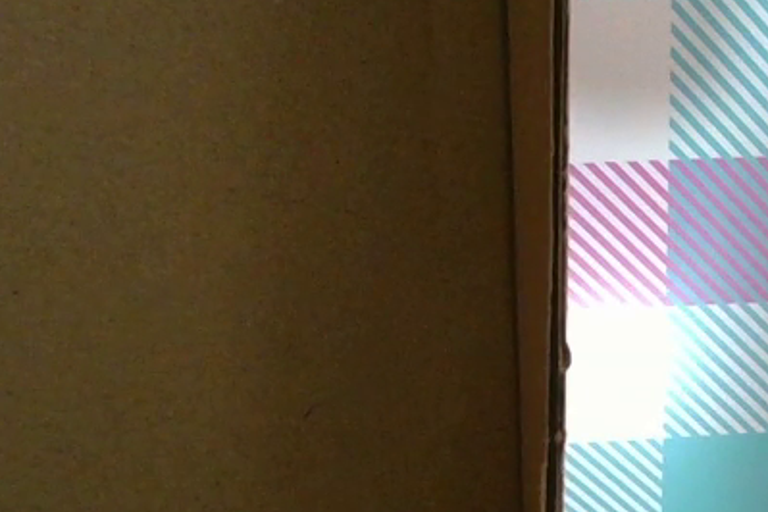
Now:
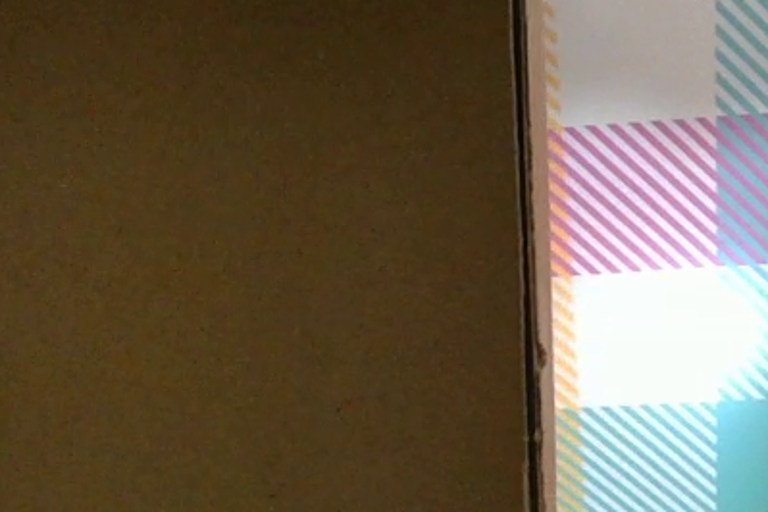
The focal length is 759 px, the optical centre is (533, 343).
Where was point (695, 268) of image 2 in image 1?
[646, 307]
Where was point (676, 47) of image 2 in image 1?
[632, 90]
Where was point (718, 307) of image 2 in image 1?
[667, 345]
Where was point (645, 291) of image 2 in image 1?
[600, 327]
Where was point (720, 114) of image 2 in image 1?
[673, 158]
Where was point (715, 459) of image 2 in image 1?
[660, 494]
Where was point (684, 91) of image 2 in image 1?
[638, 134]
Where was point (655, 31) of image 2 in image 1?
[611, 74]
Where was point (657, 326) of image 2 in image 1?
[607, 364]
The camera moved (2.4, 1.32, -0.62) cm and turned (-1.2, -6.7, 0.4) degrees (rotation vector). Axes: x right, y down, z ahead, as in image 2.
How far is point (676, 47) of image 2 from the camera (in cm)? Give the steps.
Match in image 1: (632, 90)
Lens distortion: small
With the camera's turn undone = (632, 90) rotated by (1.2, 6.7, -0.4) degrees = (723, 65)
Disparity in x = 723 - 676 = 47 px
Pixels from centre = 723 - 533 = 190 px
Depth = (focal length * move right - pixels from centre * move ahead) / disparity = (759 * 2.4 - 190 * (-0.62)) / 47 = (1821.6 - (-117.8)) / 47 = 1939.4 / 47 = 41.3 cm
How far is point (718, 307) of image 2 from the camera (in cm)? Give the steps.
Match in image 1: (667, 345)
Lens distortion: small
With the camera's turn undone = (667, 345) rotated by (1.2, 6.7, -0.4) degrees = (761, 328)
Disparity in x = 761 - 718 = 43 px
Pixels from centre = 761 - 533 = 228 px
Depth = (focal length * move right - pixels from centre * move ahead) / disparity = (759 * 2.4 - 228 * (-0.62)) / 43 = (1821.6 - (-141.36)) / 43 = 1962.96 / 43 = 45.7 cm
